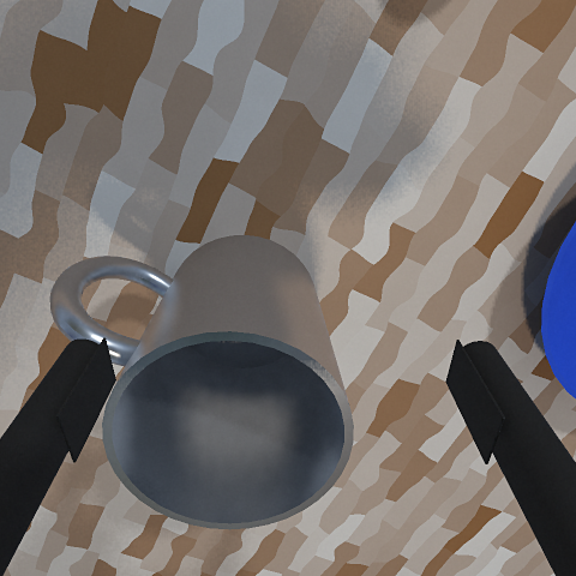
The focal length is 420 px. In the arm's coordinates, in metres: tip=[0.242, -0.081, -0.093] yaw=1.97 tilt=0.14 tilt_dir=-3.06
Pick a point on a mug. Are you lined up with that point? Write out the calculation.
Mug: at (220, 397)
Spot straight below the gripper: (280, 348)
Offset right in the picture ≈ -0.028 m
Offset up in the picture ≈ -0.069 m
Picture right, in the arm's axes = (cos(yaw), sin(yaw)) = (cos(1.97), sin(1.97)) = (-0.389, 0.921)
Picture up, in the arm's axes = (-sin(yaw), cos(yaw)) = (-0.921, -0.389)
Move = offset right · picture right + offset up · picture up = -0.028 · (-0.389, 0.921) + (-0.069) · (-0.921, -0.389) = (0.074, 0.001) m
New position = tip + move = (0.242, -0.081) + (0.074, 0.001) = (0.316, -0.080) m
Distance to move = √(0.074² + 0.001²) = 0.074 m
Lined up (within 0.02 m)? 0.074 ≥ 0.02, so no
